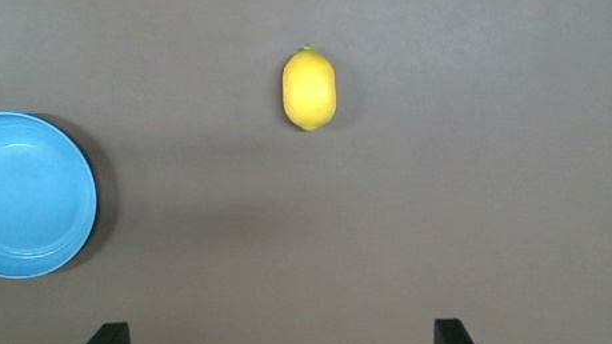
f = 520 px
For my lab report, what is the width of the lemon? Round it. 6 cm
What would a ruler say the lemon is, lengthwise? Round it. 9 cm
